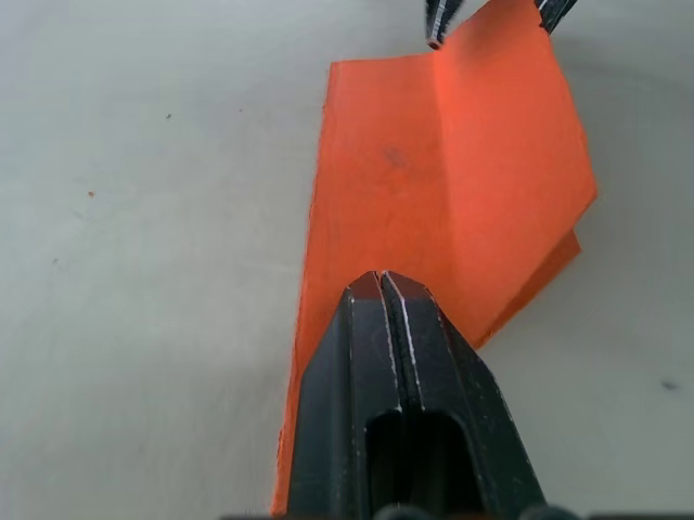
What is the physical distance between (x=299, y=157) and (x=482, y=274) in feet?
0.218

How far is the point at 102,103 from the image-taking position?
15.5 cm

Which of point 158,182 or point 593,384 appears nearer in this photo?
point 593,384

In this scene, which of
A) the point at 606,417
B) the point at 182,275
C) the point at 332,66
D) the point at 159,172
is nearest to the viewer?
the point at 606,417

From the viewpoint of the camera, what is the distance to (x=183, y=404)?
0.301 ft

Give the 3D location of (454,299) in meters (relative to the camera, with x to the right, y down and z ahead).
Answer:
(0.026, 0.010, 0.103)

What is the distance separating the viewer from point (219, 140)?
142mm

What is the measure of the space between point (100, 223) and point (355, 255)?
0.074m

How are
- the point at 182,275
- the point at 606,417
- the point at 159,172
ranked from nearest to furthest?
the point at 606,417
the point at 182,275
the point at 159,172

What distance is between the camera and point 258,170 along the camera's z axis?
0.133m

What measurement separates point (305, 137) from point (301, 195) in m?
0.026

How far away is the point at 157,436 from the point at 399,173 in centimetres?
9.3

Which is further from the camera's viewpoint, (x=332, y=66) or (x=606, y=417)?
(x=332, y=66)

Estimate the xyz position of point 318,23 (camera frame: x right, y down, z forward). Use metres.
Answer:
(-0.012, -0.102, 0.186)

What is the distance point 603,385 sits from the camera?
0.307 feet

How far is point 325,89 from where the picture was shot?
154mm

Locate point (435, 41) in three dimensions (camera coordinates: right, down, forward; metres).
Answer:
(0.029, -0.071, 0.139)

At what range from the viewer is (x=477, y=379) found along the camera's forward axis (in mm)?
63

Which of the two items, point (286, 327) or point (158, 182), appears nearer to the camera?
point (286, 327)

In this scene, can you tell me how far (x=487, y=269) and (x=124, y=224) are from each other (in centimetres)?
10.0

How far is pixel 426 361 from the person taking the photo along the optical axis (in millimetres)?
63

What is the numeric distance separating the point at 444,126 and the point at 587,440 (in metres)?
0.098

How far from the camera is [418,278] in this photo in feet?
0.351
